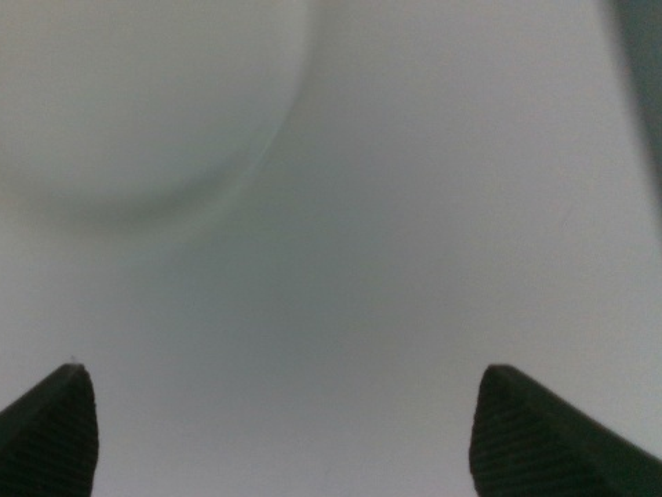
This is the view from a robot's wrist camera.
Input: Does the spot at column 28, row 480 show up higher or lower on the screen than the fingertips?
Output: In the 2D image, the spot at column 28, row 480 appears lower than the fingertips.
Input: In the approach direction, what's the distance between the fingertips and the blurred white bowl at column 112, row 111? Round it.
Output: Roughly 19 centimeters ahead of the tips.
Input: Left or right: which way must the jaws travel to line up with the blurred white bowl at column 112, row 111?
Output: Hmm, left.
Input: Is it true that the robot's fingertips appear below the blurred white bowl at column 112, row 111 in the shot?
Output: Yes.
